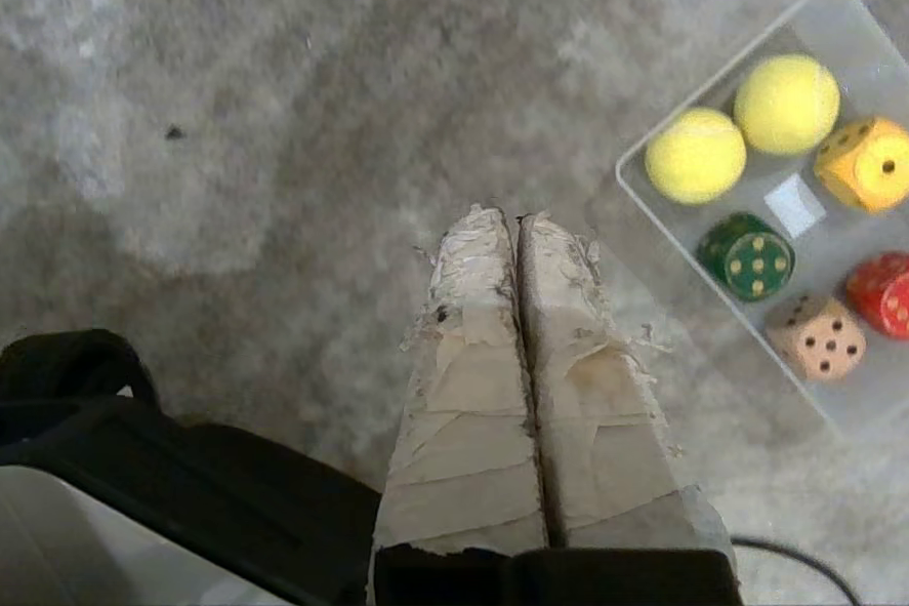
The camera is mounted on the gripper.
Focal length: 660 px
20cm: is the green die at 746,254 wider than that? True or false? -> False
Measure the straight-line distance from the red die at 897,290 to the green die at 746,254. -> 11.1cm
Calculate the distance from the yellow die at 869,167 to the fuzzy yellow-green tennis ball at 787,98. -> 7.5cm
